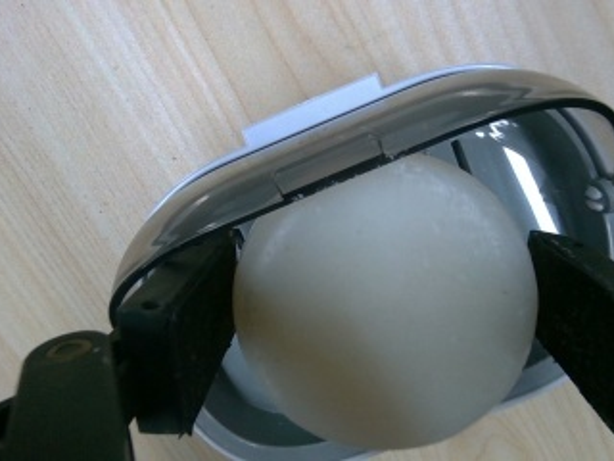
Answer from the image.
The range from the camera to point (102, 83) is 142 mm.
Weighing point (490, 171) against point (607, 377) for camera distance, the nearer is point (607, 377).
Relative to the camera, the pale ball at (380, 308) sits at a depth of 77 mm.
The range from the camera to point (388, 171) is 75 mm.
